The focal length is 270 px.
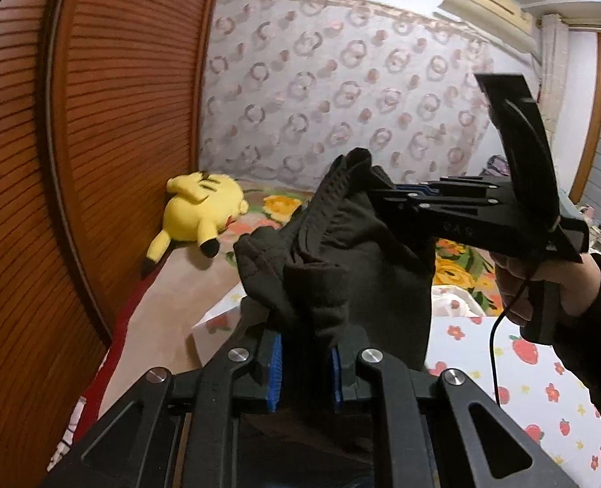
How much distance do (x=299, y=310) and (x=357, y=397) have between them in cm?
4.1

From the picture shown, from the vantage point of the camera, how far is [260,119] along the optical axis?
5.567 ft

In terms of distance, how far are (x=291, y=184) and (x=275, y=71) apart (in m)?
0.812

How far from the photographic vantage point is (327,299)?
9.6 centimetres

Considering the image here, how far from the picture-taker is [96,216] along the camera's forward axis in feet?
1.519

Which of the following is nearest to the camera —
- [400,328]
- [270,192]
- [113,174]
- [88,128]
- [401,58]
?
[400,328]

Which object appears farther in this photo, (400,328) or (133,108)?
(133,108)

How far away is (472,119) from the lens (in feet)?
5.096

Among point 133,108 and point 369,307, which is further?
point 133,108

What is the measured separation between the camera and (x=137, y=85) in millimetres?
486

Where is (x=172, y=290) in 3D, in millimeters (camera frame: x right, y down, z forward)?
(-318, 115, 614)

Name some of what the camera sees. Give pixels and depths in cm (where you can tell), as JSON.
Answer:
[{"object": "dark pants", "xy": [350, 268]}, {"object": "yellow plush toy", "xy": [203, 213], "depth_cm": 73.3}]

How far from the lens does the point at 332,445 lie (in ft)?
0.364

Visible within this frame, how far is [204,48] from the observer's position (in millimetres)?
765

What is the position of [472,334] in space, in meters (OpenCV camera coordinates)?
(0.253, 0.135, 0.328)

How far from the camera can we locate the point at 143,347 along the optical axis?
461mm

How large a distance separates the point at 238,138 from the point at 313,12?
40.87 inches

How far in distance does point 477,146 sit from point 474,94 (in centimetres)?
40.3
